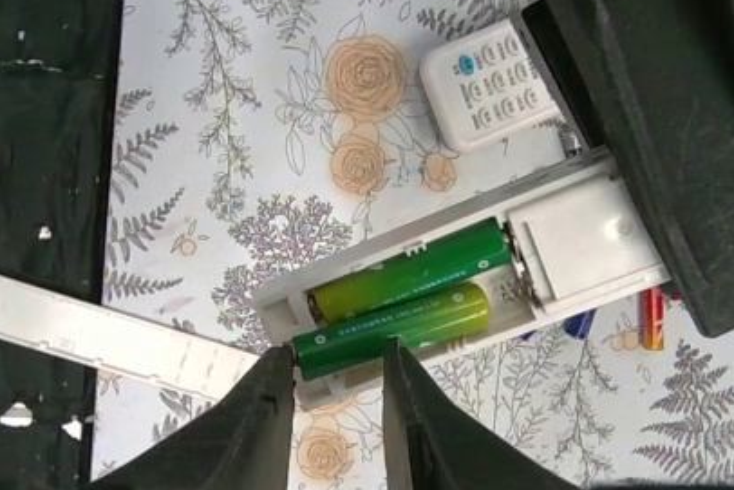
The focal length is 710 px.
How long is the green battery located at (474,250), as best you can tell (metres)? around 0.043 metres
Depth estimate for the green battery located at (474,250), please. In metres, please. around 0.148 metres
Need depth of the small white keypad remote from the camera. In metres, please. around 0.320 metres
